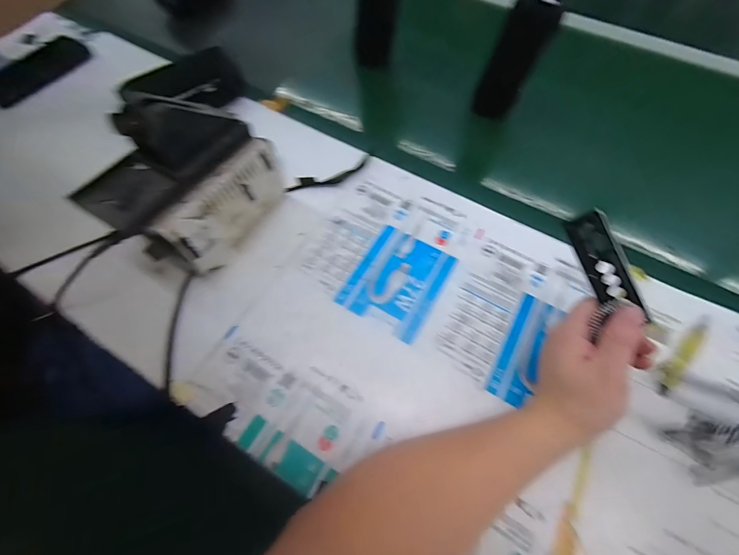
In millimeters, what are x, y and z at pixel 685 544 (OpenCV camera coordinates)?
(257, 216, 254)

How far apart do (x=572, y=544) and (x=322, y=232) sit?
0.38m

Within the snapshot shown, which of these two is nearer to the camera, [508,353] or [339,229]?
[508,353]

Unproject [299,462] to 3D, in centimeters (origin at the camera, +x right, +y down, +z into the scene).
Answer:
(-6.3, 16.5, 28.0)

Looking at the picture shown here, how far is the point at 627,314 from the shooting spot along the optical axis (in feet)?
0.79

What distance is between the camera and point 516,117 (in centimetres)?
52.5

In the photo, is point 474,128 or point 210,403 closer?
point 210,403

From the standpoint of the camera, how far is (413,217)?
397mm

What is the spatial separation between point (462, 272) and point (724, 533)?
303 mm

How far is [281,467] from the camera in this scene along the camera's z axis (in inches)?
11.01

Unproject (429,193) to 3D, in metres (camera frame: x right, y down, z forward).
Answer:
(0.079, -0.111, 0.415)

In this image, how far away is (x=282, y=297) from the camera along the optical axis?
1.143ft

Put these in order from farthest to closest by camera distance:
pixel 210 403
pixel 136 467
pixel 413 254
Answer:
pixel 136 467, pixel 413 254, pixel 210 403

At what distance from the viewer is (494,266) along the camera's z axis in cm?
36.9

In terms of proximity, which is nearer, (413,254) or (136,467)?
(413,254)

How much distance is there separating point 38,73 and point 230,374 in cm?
67.6

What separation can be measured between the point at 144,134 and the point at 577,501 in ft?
1.58

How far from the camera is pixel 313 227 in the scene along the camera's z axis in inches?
15.30

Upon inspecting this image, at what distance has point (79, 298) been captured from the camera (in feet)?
1.08

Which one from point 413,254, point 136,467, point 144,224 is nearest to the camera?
point 144,224

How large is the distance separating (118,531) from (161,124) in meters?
0.57

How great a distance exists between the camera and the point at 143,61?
56.8 centimetres

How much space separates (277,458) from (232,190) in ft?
0.84
